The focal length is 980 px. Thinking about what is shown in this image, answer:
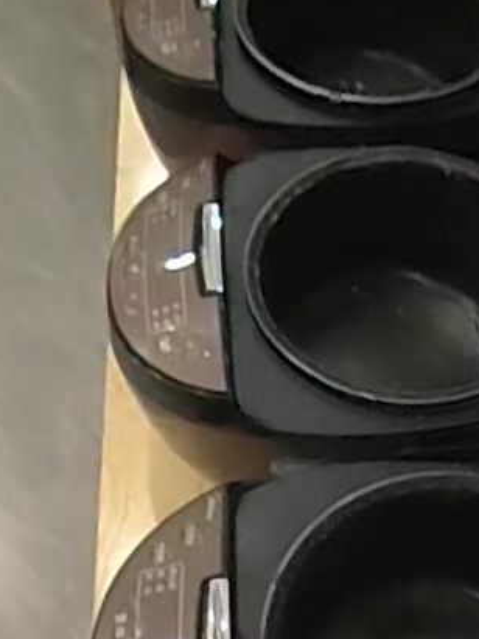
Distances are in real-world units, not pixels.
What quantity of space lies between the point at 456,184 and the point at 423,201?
2.6cm

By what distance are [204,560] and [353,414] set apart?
142 mm

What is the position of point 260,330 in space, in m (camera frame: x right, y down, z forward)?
(0.013, 0.007, 0.604)

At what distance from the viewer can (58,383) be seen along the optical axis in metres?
1.74

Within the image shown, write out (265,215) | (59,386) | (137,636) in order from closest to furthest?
(137,636) → (265,215) → (59,386)

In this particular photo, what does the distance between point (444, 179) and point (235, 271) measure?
169 millimetres

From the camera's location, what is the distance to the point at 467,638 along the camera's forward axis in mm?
584

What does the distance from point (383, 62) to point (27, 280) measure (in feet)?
3.60

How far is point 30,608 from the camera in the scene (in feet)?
4.93

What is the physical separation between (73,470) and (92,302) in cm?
32.2

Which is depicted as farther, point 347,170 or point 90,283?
point 90,283

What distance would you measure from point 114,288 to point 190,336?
0.06m

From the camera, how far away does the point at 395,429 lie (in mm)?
583

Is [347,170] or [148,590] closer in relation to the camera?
[148,590]

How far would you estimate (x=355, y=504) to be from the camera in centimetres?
53.8

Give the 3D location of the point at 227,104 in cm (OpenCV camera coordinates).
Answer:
(-0.7, -15.4, 75.5)

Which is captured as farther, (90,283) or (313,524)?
(90,283)

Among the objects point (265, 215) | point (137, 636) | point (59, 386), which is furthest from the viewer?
point (59, 386)

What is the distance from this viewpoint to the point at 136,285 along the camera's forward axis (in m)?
0.64

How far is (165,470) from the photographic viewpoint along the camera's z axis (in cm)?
73.1

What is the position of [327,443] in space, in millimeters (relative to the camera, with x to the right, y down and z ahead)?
(52, 74, 585)

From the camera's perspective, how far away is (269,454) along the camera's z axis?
590 mm

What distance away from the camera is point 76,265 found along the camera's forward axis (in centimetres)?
182.3
